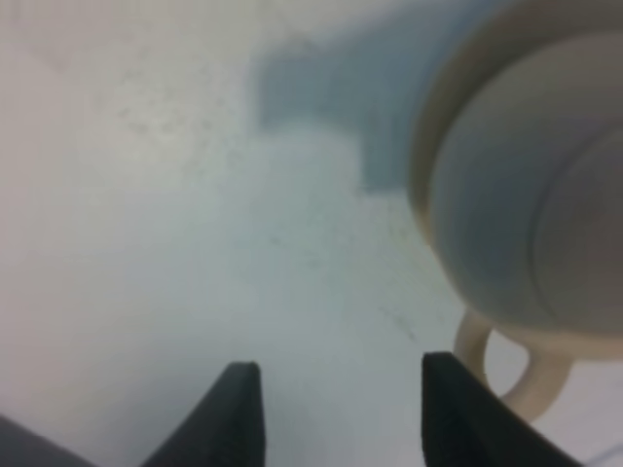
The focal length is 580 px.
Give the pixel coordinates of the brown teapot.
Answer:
(516, 195)

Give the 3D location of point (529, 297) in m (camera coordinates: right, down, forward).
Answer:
(0.054, 0.015, 0.145)

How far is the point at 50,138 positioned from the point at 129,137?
26 mm

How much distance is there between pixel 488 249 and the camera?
0.150 metres

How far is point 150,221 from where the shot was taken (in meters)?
0.205

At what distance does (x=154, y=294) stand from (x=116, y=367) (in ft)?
0.122

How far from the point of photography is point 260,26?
17.8 cm

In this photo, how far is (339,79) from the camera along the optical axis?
18.4 centimetres

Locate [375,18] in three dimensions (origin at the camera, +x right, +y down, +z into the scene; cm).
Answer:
(2.0, -6.5, 17.7)

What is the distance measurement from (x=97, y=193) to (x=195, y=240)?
3.6 cm

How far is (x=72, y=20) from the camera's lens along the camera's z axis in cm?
17.9

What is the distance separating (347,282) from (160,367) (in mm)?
81

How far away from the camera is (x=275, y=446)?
24.5 cm

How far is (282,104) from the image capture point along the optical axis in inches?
7.39

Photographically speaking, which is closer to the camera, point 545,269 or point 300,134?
point 545,269

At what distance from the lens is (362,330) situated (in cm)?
22.1

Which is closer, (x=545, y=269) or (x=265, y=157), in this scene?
(x=545, y=269)
